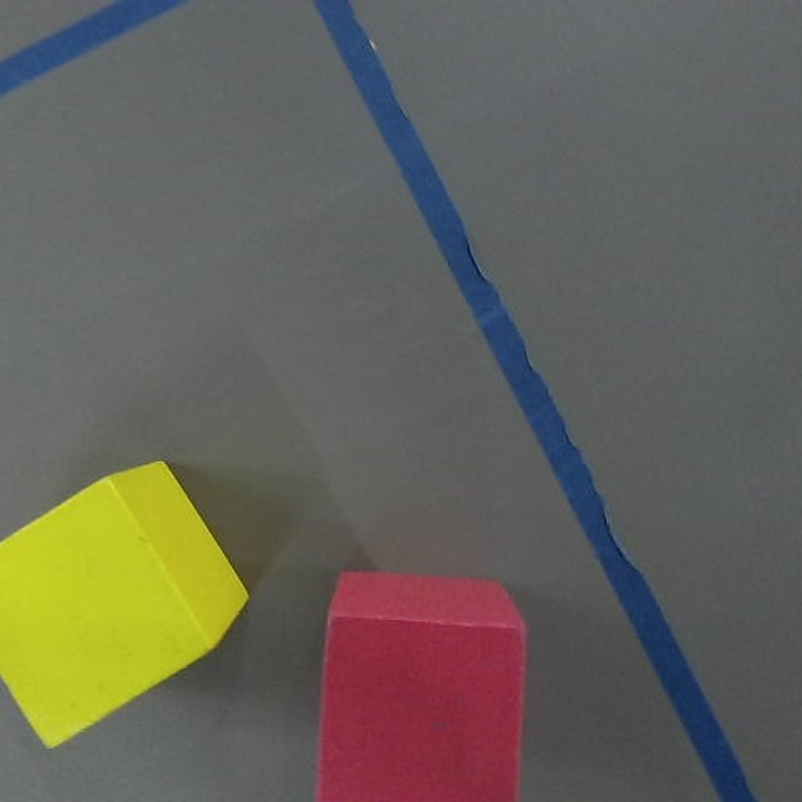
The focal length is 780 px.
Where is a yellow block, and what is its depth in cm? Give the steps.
Location: (111, 592)
Endpoints: (49, 513), (154, 684)
Apparent span = sqrt((154 - 49)^2 + (684 - 513)^2) = 201 px
True span: about 4.9 cm
Depth = focal length * true span / apparent span = 780 * 4.9 / 201 = 19.0 cm
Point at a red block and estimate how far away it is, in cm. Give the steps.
Location: (426, 650)
Endpoints: (324, 686), (521, 695)
Apparent span = sqrt((521 - 324)^2 + (695 - 686)^2) = 197 px
True span: about 4.8 cm
Depth = focal length * true span / apparent span = 780 * 4.8 / 197 = 19.0 cm
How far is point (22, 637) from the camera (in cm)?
19.2
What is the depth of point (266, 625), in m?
0.242
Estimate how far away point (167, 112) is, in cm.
24.2
